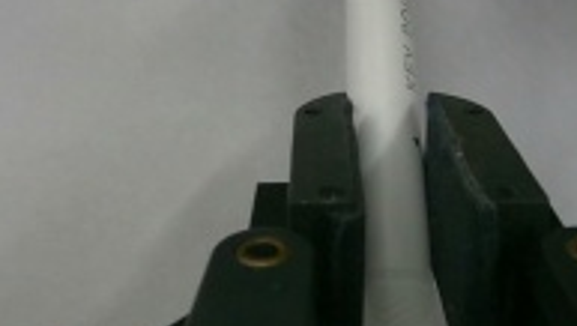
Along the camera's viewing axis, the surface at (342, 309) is 0.075 m out.
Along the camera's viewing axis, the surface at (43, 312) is 0.123 m out.
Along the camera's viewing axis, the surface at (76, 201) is 0.134 m out.
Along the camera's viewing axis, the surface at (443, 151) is 0.088 m out.
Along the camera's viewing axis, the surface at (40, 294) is 0.125 m out.
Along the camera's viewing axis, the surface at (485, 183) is 0.076 m out.
